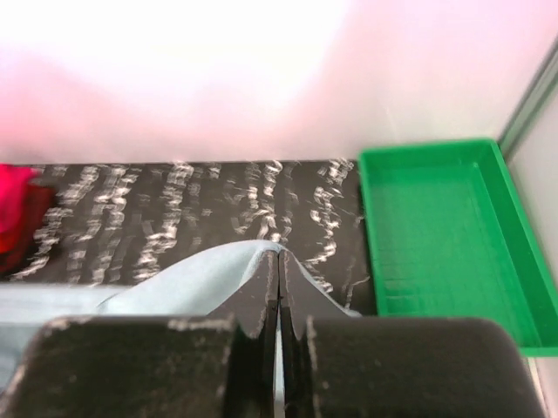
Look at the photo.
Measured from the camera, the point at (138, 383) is 30 millimetres away.
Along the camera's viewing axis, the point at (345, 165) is 716 millimetres out.
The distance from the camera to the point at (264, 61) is 530 millimetres.
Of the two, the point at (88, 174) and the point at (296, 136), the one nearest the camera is the point at (296, 136).
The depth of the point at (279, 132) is 673 millimetres.
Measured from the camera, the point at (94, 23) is 501 millimetres away.
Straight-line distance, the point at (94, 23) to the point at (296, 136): 376 millimetres.
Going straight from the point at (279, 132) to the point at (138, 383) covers 665 millimetres.
